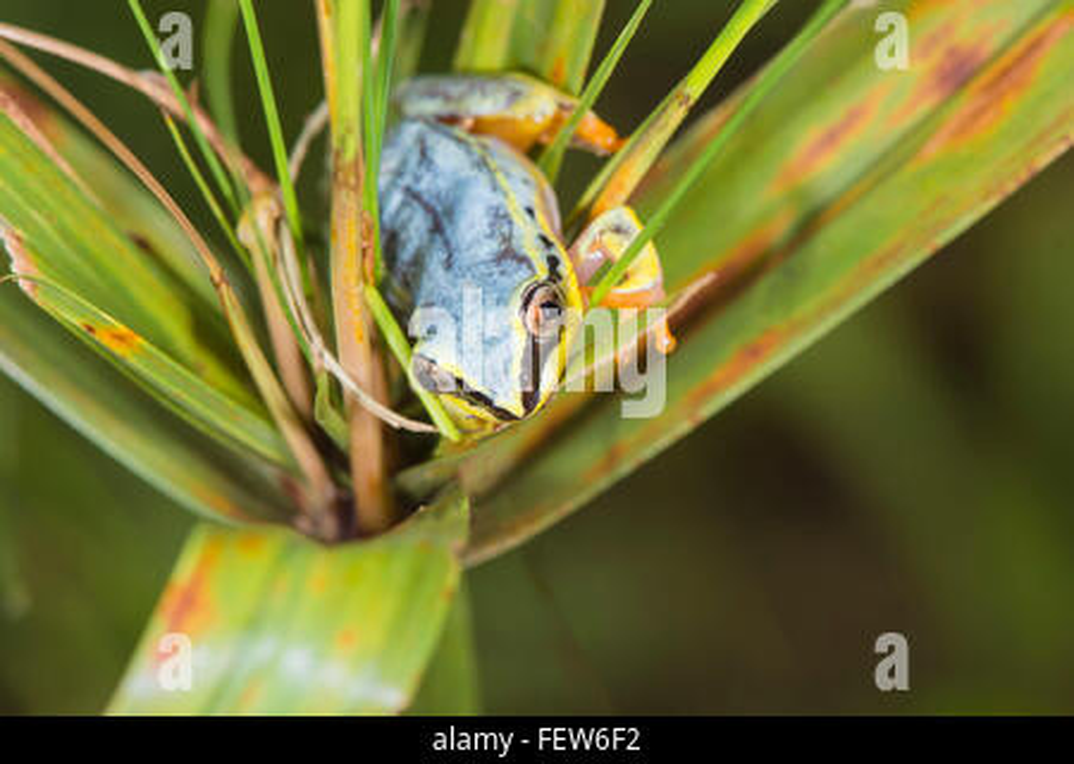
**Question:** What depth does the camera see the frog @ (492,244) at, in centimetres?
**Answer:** 10.4

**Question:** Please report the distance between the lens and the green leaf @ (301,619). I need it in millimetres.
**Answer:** 94

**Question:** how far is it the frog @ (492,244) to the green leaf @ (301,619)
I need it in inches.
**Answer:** 1.1

